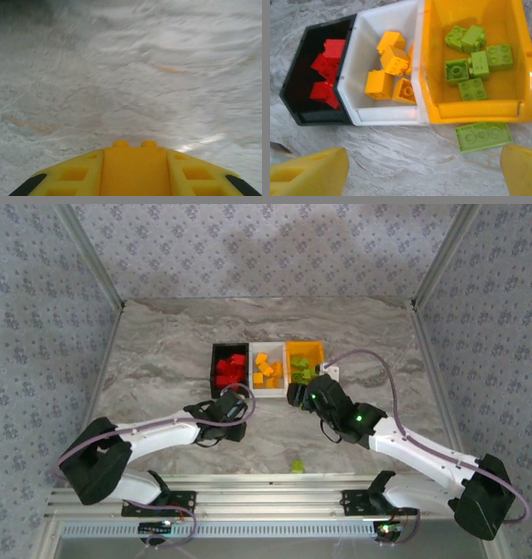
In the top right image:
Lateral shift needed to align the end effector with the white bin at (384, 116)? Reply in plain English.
Centering the tool tip on the white bin at (384, 116) calls for a sideways translation of 2.1 inches to the left.

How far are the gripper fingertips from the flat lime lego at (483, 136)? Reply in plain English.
From the fingertips, the distance to the flat lime lego at (483, 136) comes to 6.3 inches.

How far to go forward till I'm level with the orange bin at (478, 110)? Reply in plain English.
The forward distance from the fingertips along the gripper's pointing direction to the orange bin at (478, 110) is 4.5 inches.

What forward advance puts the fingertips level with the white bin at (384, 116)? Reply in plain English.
Moving straight along its axis, the tool tip reaches the level of the white bin at (384, 116) after 5.8 inches.

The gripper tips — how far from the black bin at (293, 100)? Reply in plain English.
The separation between the fingertips and the black bin at (293, 100) measures 12.0 inches.

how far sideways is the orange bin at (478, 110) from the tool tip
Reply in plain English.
Lining my fingers up with the orange bin at (478, 110) takes a sideways move of 2.6 inches to the right.

